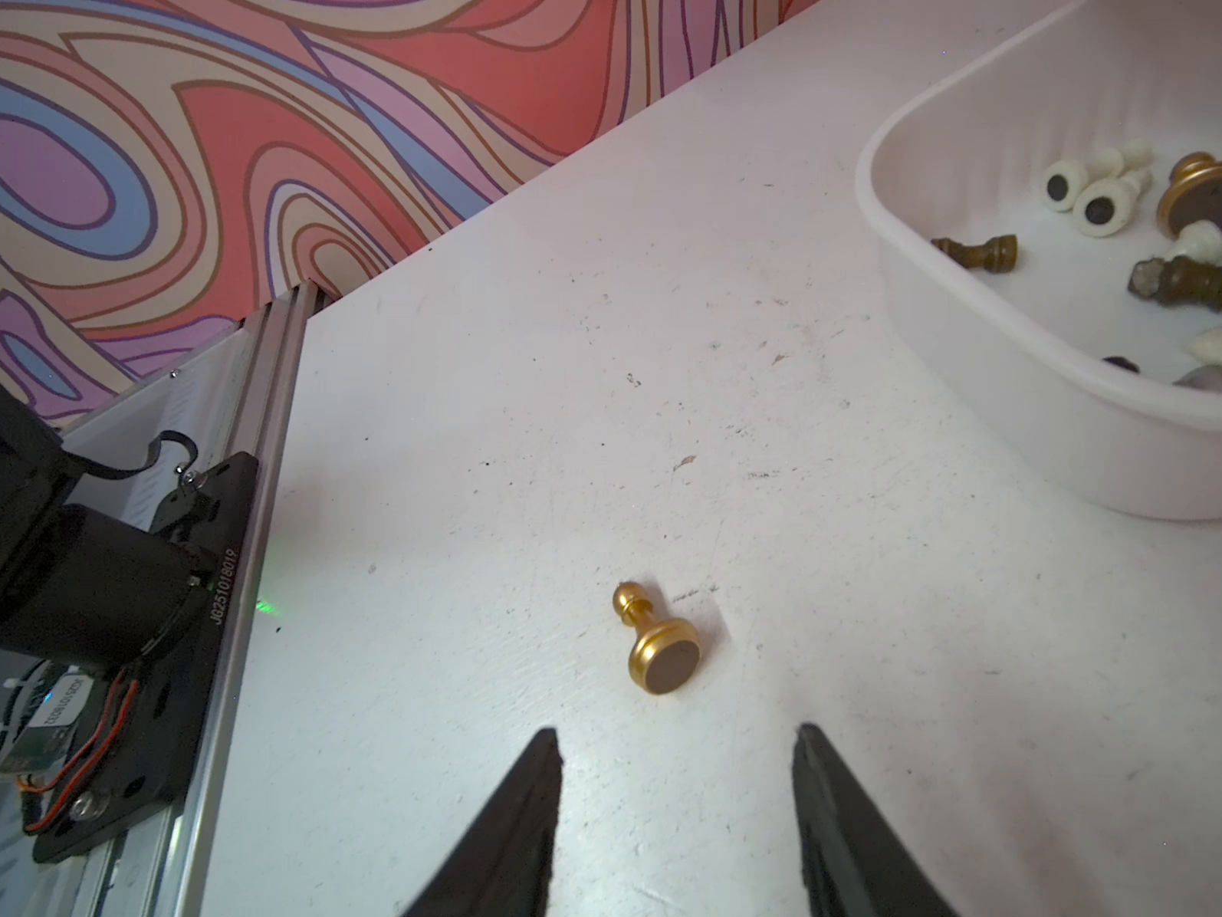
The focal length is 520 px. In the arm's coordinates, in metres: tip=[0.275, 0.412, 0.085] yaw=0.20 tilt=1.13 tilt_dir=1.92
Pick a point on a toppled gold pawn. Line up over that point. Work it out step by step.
Toppled gold pawn: pixel (667, 649)
Where the gripper would land: (758, 799)
Error right in the picture: about -0.023 m
Error up in the picture: about 0.037 m
Picture right, in the arm's axes = (cos(yaw), sin(yaw)) = (cos(0.20), sin(0.20)) = (0.980, 0.199)
Picture up, in the arm's axes = (-sin(yaw), cos(yaw)) = (-0.199, 0.980)
Move = error right * picture right + error up * picture up = -0.023 * (0.980, 0.199) + 0.037 * (-0.199, 0.980) = (-0.030, 0.032) m
Goal = tip + move = (0.275, 0.412) + (-0.030, 0.032) = (0.245, 0.444) m
Distance to move = sqrt((-0.030)^2 + 0.032^2) = 0.044 m
Already lined up (within 0.02 m)? 0.044 >= 0.02, so no
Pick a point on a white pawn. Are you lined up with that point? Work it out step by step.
White pawn: pixel (1070, 174)
Where the gripper would land: (758, 799)
Error right in the picture: about 0.161 m
Error up in the picture: about 0.213 m
Picture right, in the arm's axes = (cos(yaw), sin(yaw)) = (cos(0.20), sin(0.20)) = (0.980, 0.199)
Picture up, in the arm's axes = (-sin(yaw), cos(yaw)) = (-0.199, 0.980)
Move = error right * picture right + error up * picture up = 0.161 * (0.980, 0.199) + 0.213 * (-0.199, 0.980) = (0.115, 0.241) m
Goal = tip + move = (0.275, 0.412) + (0.115, 0.241) = (0.390, 0.653) m
Distance to move = sqrt(0.115^2 + 0.241^2) = 0.267 m
Lined up (within 0.02 m)? 0.267 >= 0.02, so no
